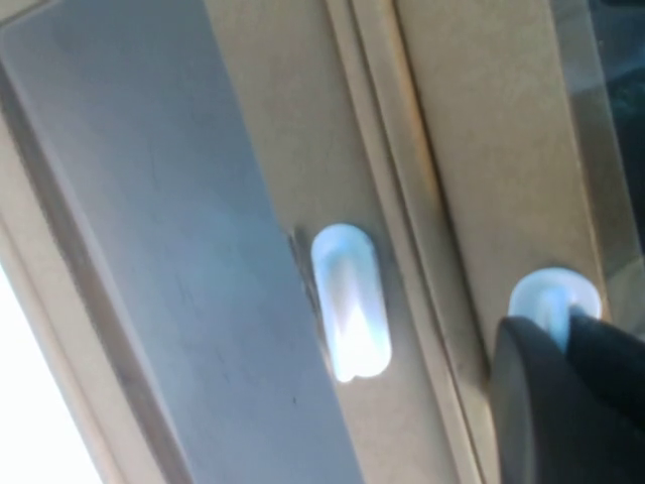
Compute the depth of the surface at (x=485, y=393) in camera coordinates. Answer: 137 mm
What's the depth to the surface at (x=556, y=422)? Answer: 69 mm
closest to cam between the surface at (x=500, y=369) and the surface at (x=569, y=462)? Answer: the surface at (x=569, y=462)
Need depth of the surface at (x=39, y=460) from the camera. Answer: 208 mm
Judging from the image, how far is the surface at (x=500, y=369) from the surface at (x=485, y=393)? Answer: 25 mm
Distance, the surface at (x=556, y=422) to the surface at (x=39, y=460)? Answer: 191 mm
What distance separates the surface at (x=613, y=440) from the camera? Answer: 63 mm
Find the distance between the surface at (x=603, y=371) and the camera. Answer: 95 mm
